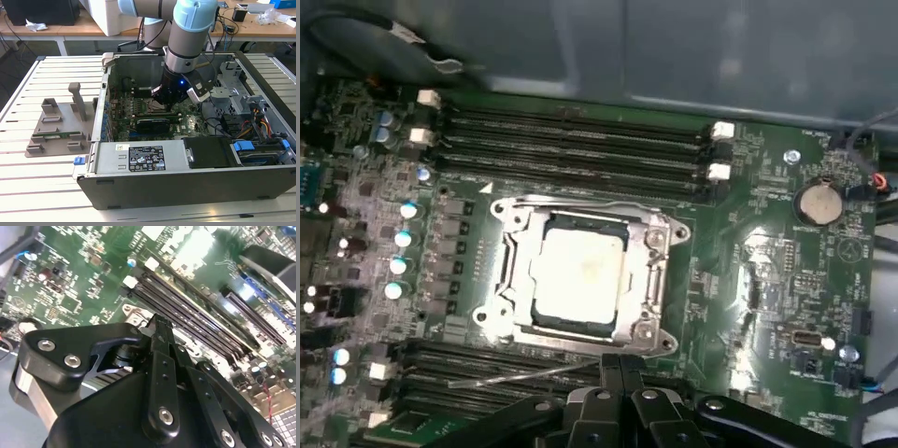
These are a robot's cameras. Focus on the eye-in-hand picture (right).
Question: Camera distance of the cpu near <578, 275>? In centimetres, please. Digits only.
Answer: 18.3

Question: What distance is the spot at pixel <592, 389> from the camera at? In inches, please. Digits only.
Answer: 4.5

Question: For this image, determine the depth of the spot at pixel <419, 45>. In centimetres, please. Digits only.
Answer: 17.0

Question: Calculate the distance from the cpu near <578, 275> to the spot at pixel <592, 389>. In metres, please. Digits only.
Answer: 0.075

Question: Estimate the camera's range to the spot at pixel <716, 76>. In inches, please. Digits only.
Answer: 6.3

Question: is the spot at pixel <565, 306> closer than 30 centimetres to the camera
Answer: yes

